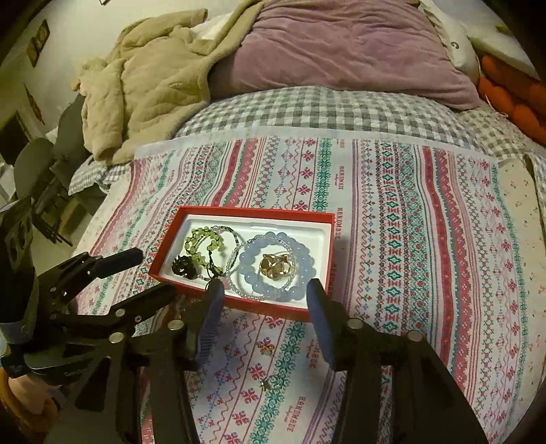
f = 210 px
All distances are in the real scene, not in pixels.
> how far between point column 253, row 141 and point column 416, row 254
11.7 inches
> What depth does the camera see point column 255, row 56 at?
16.9 inches
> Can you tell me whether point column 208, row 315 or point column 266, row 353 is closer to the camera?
point column 208, row 315
